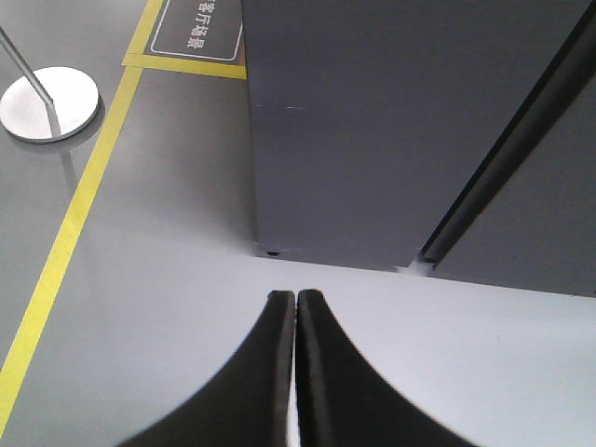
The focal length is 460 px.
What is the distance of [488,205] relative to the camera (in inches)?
29.96

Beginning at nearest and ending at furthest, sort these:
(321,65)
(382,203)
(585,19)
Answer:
(585,19) < (321,65) < (382,203)

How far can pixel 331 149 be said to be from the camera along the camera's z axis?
76.8 centimetres

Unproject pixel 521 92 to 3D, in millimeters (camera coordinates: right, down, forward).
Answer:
(288, -145, 590)

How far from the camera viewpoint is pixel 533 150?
0.72m

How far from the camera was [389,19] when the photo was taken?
1.784 ft

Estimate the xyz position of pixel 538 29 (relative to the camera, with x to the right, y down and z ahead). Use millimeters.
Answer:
(288, -209, 548)

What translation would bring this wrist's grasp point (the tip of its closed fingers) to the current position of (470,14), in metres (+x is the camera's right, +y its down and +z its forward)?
(0.204, -0.254, 0.420)

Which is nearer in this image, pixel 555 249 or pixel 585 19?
pixel 585 19

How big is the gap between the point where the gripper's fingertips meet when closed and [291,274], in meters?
0.53

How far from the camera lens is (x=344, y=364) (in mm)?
82

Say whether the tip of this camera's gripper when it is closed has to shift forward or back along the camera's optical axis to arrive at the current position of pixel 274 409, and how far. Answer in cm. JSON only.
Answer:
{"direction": "back", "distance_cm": 5.3}

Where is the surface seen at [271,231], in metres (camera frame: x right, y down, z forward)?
(-0.051, 0.054, 0.997)

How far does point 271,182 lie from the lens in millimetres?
909

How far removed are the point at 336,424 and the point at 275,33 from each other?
585 millimetres

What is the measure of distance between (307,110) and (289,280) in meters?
0.27

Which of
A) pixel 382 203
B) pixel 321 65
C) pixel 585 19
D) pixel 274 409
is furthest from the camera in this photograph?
pixel 382 203

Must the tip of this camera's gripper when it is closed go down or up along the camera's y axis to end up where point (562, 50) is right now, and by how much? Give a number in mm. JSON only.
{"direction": "up", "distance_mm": 214}

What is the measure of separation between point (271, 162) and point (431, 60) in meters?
0.36

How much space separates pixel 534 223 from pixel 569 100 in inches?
11.48

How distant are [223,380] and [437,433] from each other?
3.4 centimetres

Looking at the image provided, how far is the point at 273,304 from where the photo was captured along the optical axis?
0.11m

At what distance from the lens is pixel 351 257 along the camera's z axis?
1065 millimetres

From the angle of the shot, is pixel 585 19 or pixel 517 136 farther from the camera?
pixel 517 136

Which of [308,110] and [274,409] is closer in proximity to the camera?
[274,409]

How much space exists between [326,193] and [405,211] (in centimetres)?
15.5

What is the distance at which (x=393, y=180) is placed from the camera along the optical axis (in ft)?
2.64
